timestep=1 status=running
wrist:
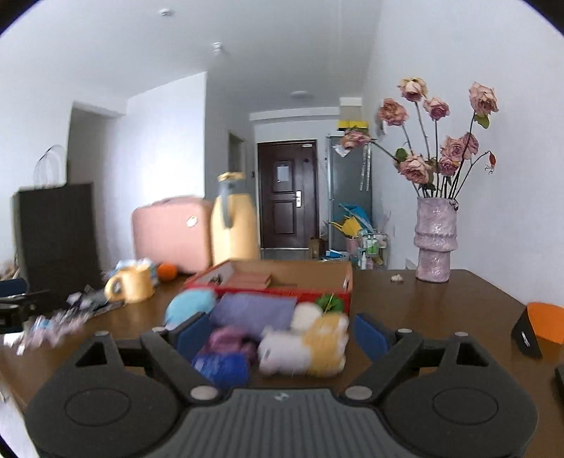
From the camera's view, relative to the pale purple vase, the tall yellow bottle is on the left.
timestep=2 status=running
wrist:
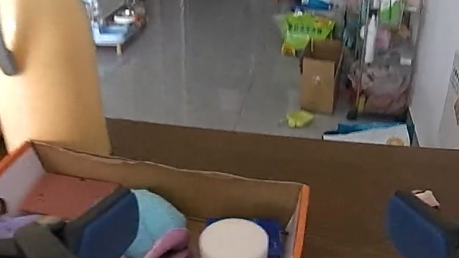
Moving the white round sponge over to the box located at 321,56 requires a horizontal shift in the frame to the right.
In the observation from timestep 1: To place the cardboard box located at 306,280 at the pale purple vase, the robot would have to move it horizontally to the right in the image.
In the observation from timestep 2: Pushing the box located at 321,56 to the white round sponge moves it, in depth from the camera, closer
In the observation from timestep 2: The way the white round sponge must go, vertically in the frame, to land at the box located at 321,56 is up.
